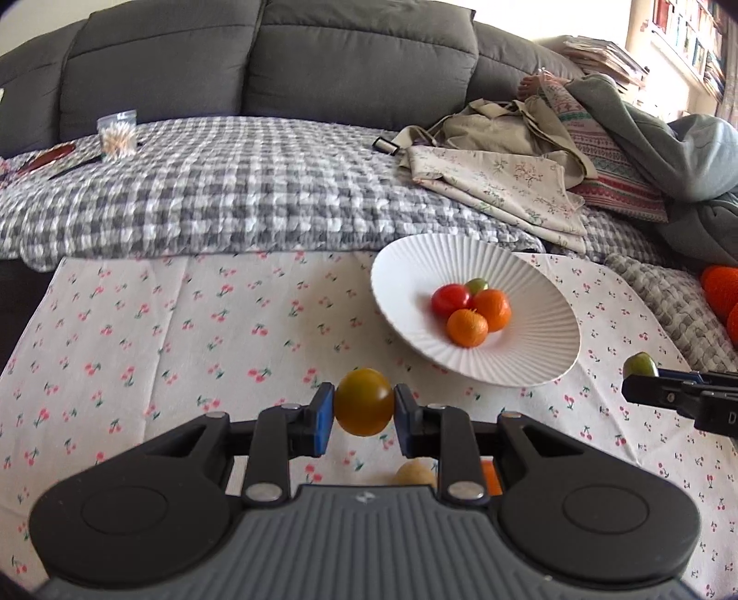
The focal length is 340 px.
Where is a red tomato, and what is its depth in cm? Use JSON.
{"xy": [449, 298], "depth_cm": 31.5}
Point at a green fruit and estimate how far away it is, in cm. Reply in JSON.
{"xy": [639, 363], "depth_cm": 16.7}
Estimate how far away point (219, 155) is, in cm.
42.9
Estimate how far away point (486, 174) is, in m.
0.56
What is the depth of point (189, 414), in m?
0.22
